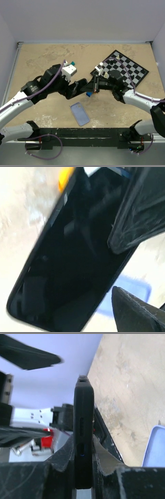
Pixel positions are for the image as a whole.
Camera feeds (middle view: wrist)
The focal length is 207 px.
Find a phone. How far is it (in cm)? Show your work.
Position in the image: (65, 250)
Opposite edges: (42, 329), (124, 169)
Span in pixels = √((124 - 42)² + (329 - 169)²) = 180 px
True span ≈ 14.3 cm
Distance from the camera = focal length · true span / span in pixels = 207 · 14.3 / 180 = 16.4 cm
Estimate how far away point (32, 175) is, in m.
0.36
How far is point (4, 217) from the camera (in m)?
0.36
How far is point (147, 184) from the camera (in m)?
0.14
